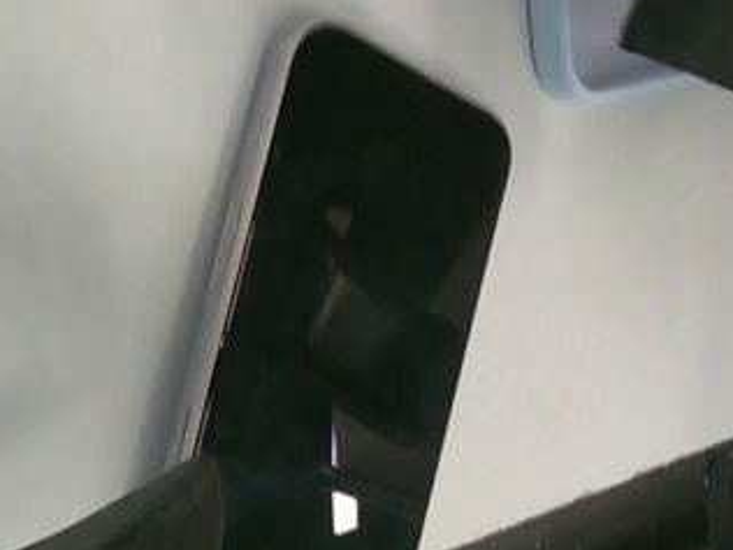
> How do the surface at (407,500) and the surface at (22,212) compare, which is closer to the camera?
the surface at (22,212)
> The surface at (281,59) or the surface at (534,254): which one is nearer the camera?
the surface at (281,59)
> From the camera, how far is the surface at (314,226)? Report lengths in centimeters. Round it.
19 cm
> Am I right that the surface at (353,537) is closer to the camera than the surface at (26,1), or not?
nope
